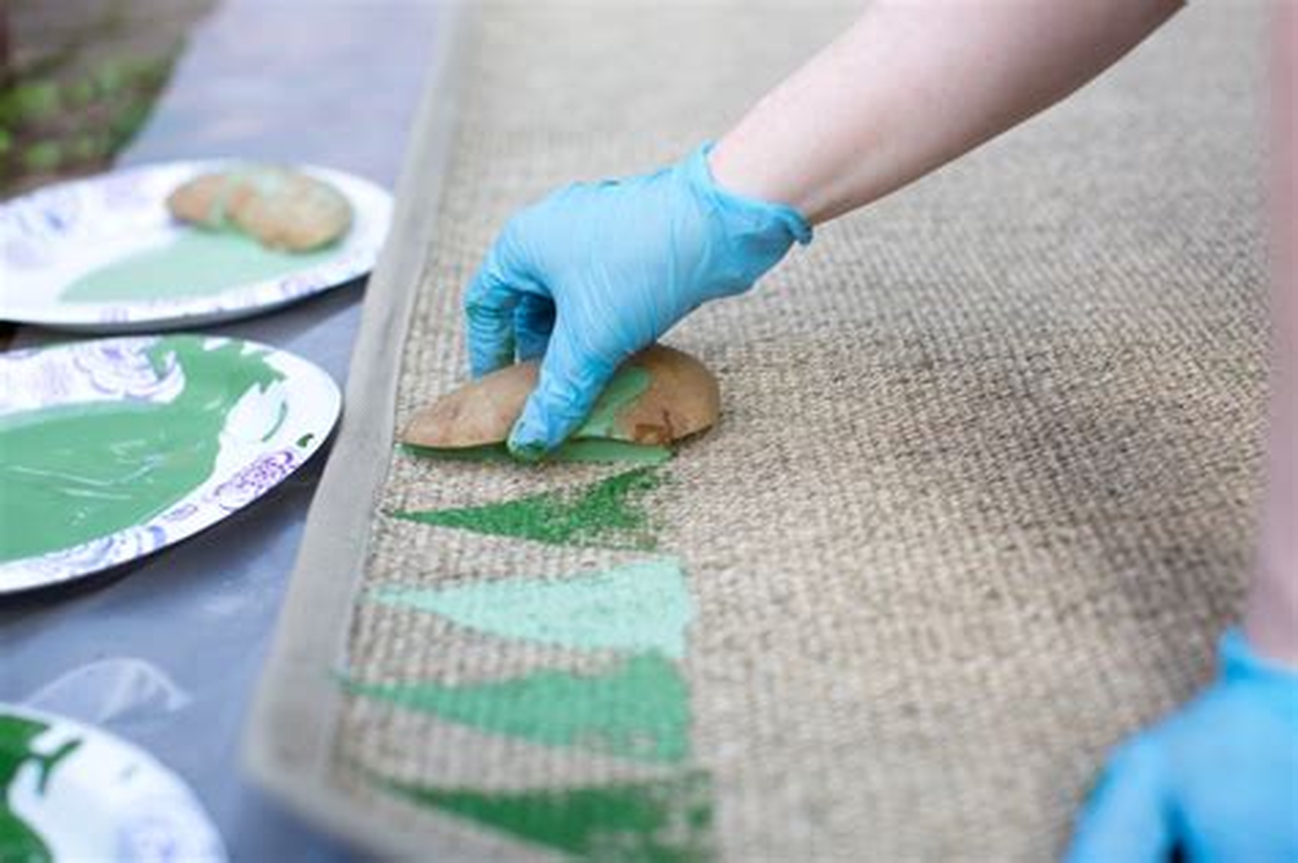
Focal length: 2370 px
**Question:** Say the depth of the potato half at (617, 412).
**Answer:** ~34.9 in

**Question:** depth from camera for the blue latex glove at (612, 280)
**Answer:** ~34.2 in

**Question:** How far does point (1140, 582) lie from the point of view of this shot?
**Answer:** ~31.1 in

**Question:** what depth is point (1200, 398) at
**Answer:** ~35.2 in

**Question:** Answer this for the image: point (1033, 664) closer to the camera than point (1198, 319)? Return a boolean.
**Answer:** True

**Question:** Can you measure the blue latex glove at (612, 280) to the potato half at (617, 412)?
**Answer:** ~2.0 in

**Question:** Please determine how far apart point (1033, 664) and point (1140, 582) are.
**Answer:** ~2.3 in

